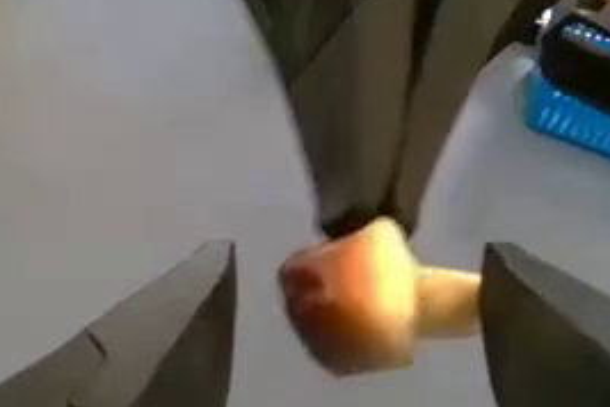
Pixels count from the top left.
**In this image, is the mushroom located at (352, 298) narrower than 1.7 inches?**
Yep.

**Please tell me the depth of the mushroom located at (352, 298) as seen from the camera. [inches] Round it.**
~4 inches.

